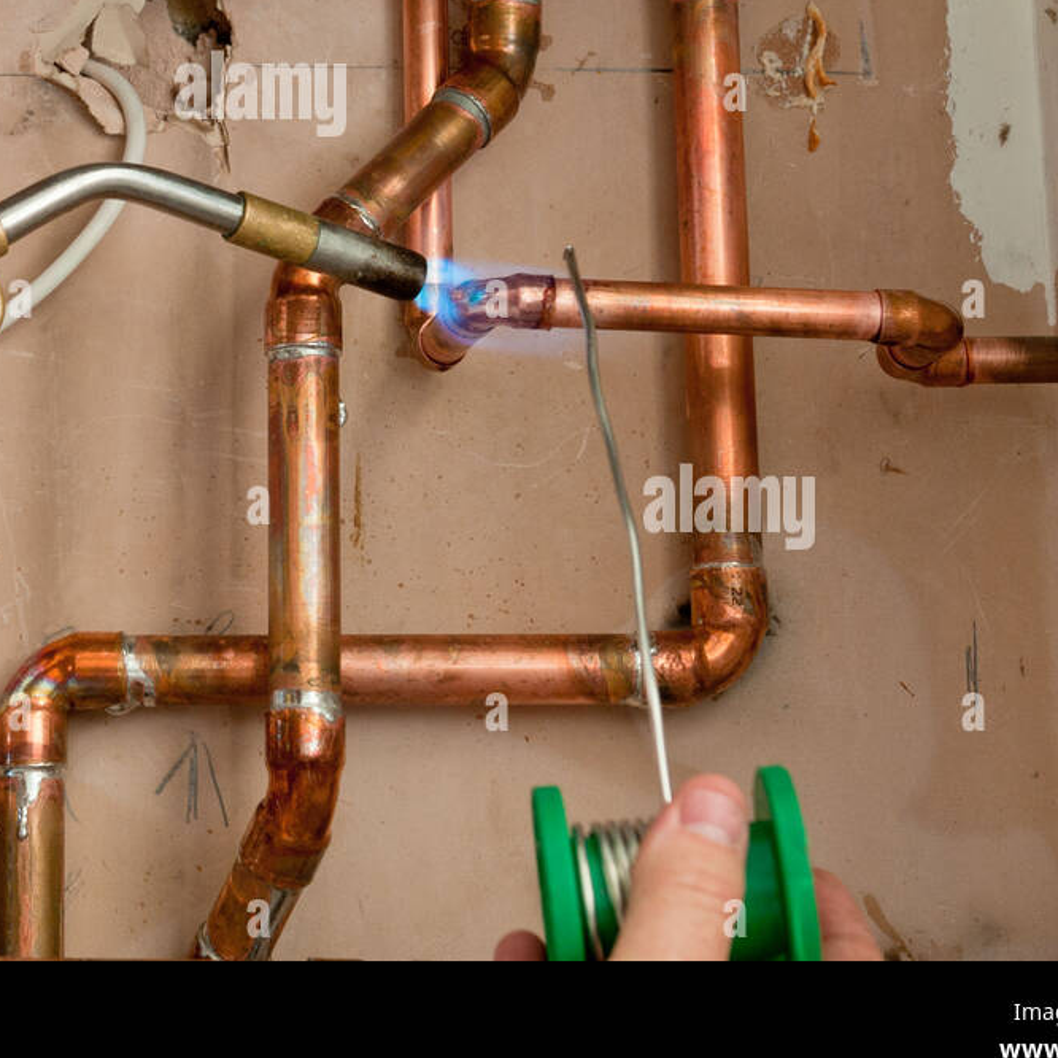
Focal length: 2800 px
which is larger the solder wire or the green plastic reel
solder wire
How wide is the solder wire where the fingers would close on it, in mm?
3
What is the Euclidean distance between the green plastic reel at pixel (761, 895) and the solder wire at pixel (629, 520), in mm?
140
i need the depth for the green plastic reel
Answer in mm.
625
